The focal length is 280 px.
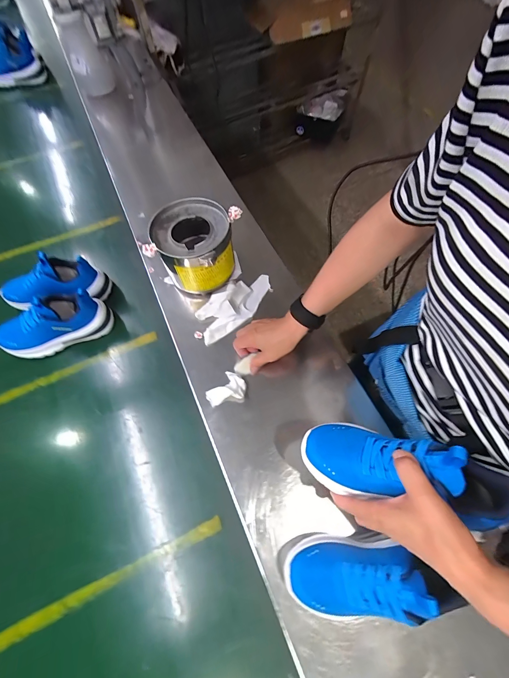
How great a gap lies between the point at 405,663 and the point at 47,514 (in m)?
0.525

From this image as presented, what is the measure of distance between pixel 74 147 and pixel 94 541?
95.4cm

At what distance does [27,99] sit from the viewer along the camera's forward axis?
947 millimetres

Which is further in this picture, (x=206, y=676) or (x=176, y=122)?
(x=176, y=122)

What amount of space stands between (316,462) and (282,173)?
1.766m

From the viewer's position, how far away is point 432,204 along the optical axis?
26.1 centimetres

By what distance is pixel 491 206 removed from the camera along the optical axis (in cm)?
19.0

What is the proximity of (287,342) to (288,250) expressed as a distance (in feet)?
3.755

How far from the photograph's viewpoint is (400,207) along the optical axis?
0.975ft

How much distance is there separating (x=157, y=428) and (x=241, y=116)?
63.68 inches

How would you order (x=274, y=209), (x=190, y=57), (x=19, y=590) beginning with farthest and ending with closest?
(x=274, y=209) > (x=190, y=57) > (x=19, y=590)

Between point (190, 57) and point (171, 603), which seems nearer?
point (171, 603)

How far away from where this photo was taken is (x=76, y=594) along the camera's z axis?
1.287 ft

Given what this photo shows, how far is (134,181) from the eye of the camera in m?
1.115

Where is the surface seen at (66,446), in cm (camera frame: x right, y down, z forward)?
(-31.9, 18.2, 47.6)

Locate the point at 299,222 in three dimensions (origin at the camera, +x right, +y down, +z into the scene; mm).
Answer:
(249, -645, 1558)

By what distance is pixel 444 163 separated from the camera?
0.740 feet

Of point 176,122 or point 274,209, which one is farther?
point 274,209

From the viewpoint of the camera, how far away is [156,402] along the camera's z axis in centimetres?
50.7

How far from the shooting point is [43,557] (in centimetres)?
40.8

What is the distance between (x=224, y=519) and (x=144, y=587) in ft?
0.451

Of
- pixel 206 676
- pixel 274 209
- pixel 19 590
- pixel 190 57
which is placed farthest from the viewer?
pixel 274 209

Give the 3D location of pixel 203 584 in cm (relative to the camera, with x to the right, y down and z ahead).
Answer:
(-7.2, 34.7, 39.7)
